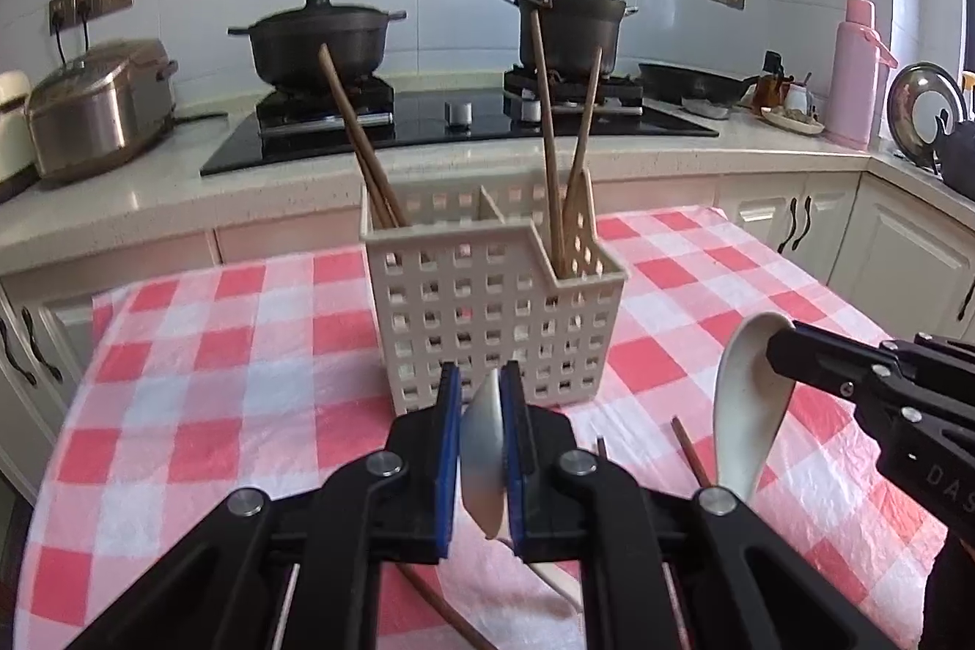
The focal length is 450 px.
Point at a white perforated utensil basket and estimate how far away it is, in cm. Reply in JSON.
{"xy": [495, 297], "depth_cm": 24.2}
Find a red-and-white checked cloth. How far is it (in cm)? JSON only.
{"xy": [227, 371], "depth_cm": 32.6}
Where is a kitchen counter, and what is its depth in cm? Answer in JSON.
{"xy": [117, 202], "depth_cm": 41.6}
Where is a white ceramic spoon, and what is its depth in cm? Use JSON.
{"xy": [484, 455], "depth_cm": 11.8}
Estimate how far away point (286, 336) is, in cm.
37.0
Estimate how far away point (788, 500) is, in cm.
21.6
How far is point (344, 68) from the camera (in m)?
0.62
